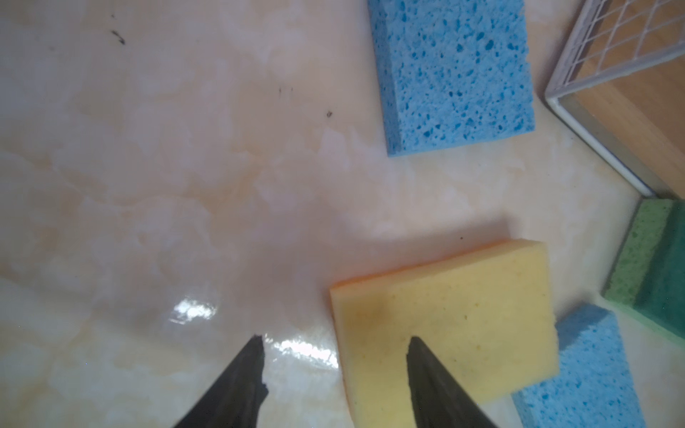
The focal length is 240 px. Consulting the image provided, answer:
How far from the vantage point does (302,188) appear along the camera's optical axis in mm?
117

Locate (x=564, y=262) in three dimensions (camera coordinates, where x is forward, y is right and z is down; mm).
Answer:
(154, 148, 30)

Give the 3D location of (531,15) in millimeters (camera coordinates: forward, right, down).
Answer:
(138, 113, -107)

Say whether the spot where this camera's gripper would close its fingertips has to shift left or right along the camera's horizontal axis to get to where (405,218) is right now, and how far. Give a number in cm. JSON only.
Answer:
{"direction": "right", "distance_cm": 3.8}

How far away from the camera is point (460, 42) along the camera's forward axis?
0.371ft

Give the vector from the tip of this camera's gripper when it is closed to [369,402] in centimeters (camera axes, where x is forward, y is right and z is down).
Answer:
(1.4, 1.6, 3.1)

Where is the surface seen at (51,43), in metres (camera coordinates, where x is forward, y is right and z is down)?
(0.094, -0.111, -0.063)

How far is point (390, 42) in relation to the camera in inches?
4.17

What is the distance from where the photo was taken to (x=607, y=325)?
149 millimetres

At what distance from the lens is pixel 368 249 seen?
12.6 cm

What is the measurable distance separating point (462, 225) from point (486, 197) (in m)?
0.021

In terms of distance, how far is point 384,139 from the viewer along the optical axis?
12.4 cm

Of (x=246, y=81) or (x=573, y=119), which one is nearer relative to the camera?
(x=246, y=81)

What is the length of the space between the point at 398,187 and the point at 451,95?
47 mm

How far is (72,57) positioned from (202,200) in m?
0.071

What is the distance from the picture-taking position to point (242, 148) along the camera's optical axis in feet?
0.363

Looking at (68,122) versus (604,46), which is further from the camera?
(604,46)

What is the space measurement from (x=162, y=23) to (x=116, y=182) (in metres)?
0.066

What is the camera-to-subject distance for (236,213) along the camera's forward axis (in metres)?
0.112

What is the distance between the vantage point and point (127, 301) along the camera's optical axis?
0.105m

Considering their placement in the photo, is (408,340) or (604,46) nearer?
(408,340)

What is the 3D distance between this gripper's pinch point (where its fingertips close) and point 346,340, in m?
0.012

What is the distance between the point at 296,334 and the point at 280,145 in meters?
0.088

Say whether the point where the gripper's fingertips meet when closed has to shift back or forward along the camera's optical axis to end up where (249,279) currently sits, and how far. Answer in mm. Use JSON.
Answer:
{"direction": "forward", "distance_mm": 19}

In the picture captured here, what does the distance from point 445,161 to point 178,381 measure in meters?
0.168
